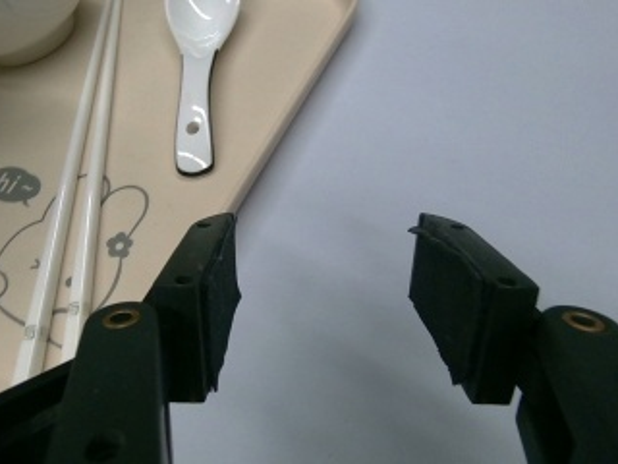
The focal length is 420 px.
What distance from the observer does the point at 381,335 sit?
147 millimetres

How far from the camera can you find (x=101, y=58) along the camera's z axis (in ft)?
0.752

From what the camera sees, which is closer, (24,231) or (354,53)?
(24,231)

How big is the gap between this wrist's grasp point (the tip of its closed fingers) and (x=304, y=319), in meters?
0.046

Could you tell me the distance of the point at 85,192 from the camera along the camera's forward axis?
0.599ft

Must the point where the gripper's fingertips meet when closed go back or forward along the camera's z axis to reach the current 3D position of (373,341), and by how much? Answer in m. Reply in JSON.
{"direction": "forward", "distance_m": 0.034}

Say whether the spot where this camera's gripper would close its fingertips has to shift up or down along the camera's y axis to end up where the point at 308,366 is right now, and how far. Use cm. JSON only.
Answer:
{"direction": "down", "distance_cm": 3.8}

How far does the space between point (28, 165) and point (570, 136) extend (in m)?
0.247

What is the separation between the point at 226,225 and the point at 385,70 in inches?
5.69

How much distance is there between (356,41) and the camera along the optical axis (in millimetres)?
218

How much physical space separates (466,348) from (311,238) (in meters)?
0.094

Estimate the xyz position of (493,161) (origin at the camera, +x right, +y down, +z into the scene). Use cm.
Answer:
(7.6, -2.9, 17.6)

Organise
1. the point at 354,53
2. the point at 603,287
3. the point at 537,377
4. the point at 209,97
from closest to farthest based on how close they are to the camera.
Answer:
the point at 537,377
the point at 603,287
the point at 209,97
the point at 354,53

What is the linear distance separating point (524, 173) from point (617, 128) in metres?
0.046

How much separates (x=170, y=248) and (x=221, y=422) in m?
0.069

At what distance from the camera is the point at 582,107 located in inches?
7.33

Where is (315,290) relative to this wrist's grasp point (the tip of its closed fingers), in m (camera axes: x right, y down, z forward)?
(-0.001, 0.013, 0.045)

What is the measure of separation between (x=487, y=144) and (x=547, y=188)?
30mm

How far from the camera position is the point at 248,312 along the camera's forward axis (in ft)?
0.509

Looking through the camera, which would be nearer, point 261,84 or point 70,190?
point 70,190

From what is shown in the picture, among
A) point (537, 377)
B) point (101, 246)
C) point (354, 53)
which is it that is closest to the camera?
point (537, 377)

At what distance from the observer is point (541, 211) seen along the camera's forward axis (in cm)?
16.3

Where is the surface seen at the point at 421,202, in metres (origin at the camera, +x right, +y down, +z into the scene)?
(0.045, -0.012, 0.170)

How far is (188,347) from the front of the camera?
0.074m

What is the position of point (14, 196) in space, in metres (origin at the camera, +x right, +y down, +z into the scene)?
(-0.138, -0.017, 0.189)

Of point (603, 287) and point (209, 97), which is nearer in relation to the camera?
point (603, 287)

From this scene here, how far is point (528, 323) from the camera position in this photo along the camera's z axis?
7.5 cm
